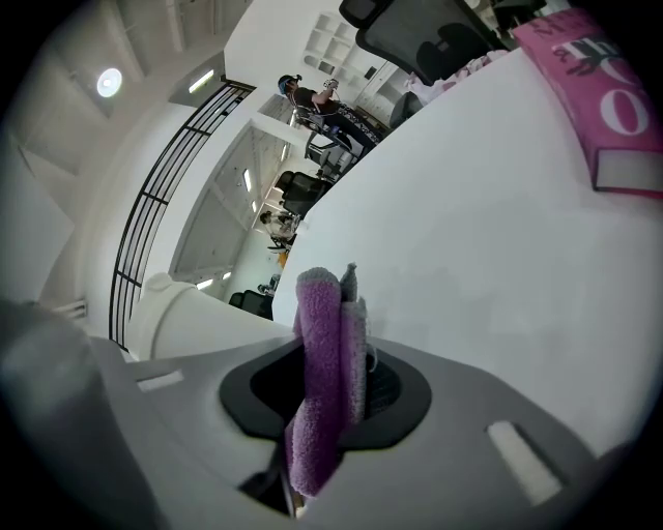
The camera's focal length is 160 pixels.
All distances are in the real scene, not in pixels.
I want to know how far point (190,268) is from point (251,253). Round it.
7 ft
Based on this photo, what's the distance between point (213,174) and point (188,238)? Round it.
5 ft
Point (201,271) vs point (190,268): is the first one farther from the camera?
Yes
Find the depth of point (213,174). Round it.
7 ft
